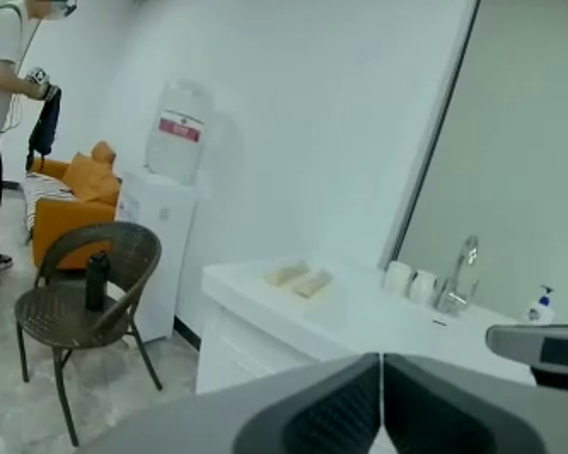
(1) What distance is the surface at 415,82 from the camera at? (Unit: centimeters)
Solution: roughly 79.6 centimeters
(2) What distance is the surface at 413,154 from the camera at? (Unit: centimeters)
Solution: roughly 79.1 centimeters
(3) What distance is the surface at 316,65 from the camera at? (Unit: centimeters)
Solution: roughly 107.1 centimeters
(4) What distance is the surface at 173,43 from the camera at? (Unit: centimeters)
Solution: roughly 196.0 centimeters
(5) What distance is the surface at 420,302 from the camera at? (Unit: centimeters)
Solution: roughly 68.5 centimeters
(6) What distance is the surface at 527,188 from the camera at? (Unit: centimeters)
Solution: roughly 65.9 centimeters
